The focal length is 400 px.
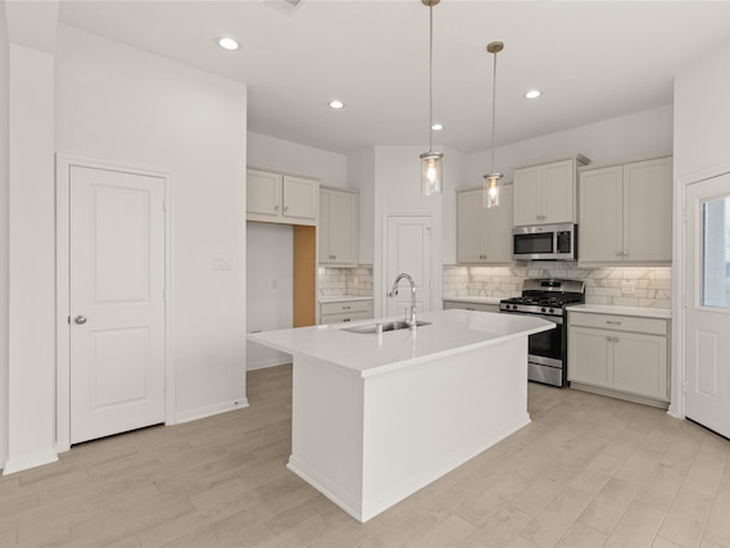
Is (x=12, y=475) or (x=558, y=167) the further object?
(x=558, y=167)

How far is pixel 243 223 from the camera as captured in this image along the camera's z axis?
12.3ft

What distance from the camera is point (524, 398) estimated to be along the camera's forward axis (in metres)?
3.26

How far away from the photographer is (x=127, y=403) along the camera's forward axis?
3167 millimetres

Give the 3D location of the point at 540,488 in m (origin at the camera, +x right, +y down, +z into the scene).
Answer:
(1.03, 1.26, 2.30)

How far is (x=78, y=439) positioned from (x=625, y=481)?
145 inches

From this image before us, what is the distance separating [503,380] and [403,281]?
2524 mm

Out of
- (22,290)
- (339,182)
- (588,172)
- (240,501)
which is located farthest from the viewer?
(339,182)

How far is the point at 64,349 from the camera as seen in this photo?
2910 mm

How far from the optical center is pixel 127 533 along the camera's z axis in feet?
6.52

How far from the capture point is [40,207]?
2.74 m

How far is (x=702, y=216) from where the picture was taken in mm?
3145

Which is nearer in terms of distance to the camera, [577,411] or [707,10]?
[707,10]

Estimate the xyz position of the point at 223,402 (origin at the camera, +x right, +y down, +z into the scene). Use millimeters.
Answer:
(-1268, 1158, 3660)

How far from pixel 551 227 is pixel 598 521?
3244 mm

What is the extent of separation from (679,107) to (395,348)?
3369mm

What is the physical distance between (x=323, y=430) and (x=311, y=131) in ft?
12.4

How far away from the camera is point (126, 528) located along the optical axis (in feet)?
6.66

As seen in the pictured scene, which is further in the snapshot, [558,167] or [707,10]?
[558,167]

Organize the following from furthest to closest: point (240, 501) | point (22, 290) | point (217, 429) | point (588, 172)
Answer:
1. point (588, 172)
2. point (217, 429)
3. point (22, 290)
4. point (240, 501)

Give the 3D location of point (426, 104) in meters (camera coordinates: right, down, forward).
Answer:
(0.64, -1.76, 4.11)

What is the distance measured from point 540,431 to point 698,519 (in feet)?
3.82

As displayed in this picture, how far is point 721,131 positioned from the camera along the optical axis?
290 centimetres
